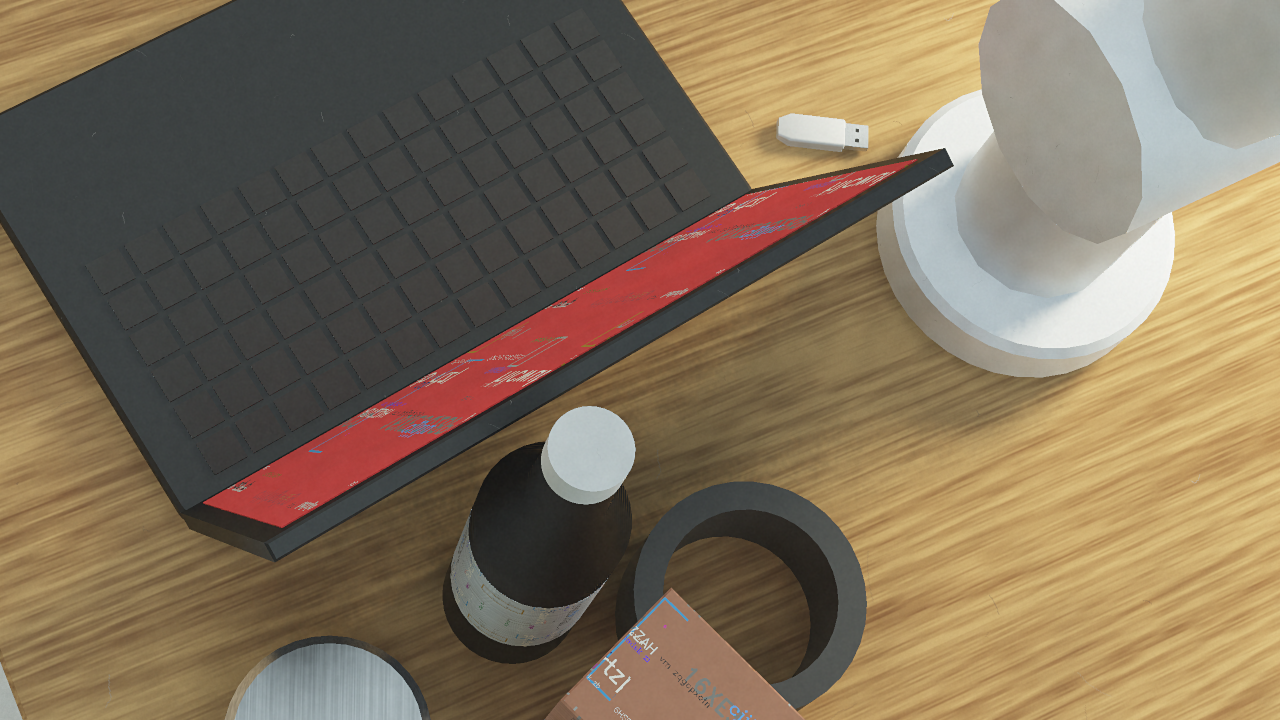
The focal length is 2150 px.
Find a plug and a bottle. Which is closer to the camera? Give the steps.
Plug: at (821, 133), depth: about 103.2 cm
Bottle: at (542, 538), depth: about 77.6 cm
Compare the depths: 77.6 < 103.2
Answer: bottle
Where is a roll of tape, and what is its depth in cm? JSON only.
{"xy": [786, 539], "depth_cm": 94.5}
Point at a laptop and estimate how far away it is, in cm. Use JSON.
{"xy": [381, 236], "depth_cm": 97.0}
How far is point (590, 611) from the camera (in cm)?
94.5
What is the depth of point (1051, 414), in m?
1.01
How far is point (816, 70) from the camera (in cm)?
105.1
